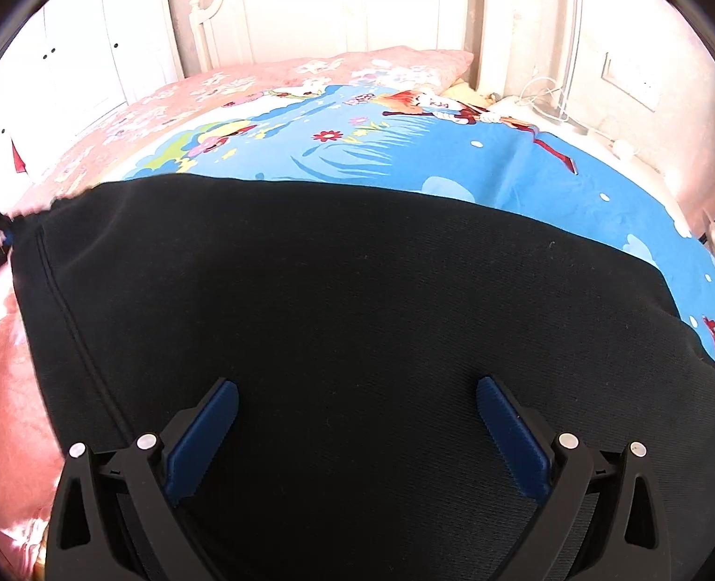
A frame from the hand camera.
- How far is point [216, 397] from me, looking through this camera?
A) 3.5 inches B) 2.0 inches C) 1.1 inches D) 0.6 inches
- A
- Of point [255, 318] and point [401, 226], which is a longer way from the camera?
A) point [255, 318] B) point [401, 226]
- B
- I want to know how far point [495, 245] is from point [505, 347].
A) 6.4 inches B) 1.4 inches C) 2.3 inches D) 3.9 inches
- C
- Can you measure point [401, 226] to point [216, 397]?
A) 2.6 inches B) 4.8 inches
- B
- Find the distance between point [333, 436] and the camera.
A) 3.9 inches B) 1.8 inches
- A
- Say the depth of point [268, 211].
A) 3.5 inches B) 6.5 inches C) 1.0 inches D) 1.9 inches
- B
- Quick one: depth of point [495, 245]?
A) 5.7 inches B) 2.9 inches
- A
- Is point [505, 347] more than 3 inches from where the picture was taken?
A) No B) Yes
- B
